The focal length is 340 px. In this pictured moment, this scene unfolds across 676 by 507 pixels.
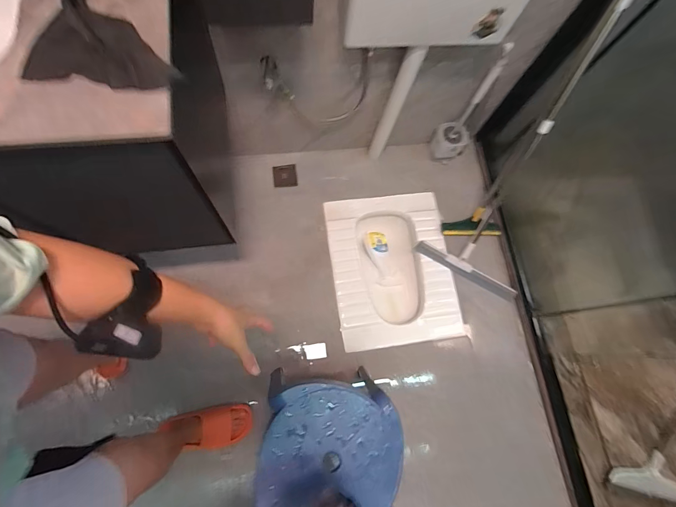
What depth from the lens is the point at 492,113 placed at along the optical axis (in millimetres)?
1252

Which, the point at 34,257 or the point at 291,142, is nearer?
the point at 34,257

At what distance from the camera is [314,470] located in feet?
2.145

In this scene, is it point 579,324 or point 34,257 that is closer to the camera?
point 34,257

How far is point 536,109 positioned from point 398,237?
2.070ft

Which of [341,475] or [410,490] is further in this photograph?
[410,490]

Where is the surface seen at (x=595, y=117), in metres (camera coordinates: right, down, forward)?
(0.893, -0.472, 1.186)

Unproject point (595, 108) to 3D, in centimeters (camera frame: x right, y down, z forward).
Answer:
(88.0, -49.5, 116.9)

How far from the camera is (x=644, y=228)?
4.067 feet

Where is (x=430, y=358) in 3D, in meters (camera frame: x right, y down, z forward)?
(0.314, 0.358, 1.164)

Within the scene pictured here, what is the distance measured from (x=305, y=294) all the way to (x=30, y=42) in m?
0.955

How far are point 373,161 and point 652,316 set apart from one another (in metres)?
1.202

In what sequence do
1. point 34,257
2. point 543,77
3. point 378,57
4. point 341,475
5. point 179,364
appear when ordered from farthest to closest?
1. point 179,364
2. point 543,77
3. point 378,57
4. point 341,475
5. point 34,257

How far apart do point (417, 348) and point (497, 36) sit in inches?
36.28

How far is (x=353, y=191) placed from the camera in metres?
1.318

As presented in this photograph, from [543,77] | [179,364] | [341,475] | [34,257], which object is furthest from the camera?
[179,364]

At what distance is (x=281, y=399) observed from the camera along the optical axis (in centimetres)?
68.0

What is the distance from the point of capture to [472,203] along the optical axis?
134.6 cm

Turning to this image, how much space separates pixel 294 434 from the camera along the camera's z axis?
2.197ft

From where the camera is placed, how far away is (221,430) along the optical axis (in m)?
1.038

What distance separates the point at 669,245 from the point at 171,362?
5.966 feet

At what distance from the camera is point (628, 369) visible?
1.151 metres

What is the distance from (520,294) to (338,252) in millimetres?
668
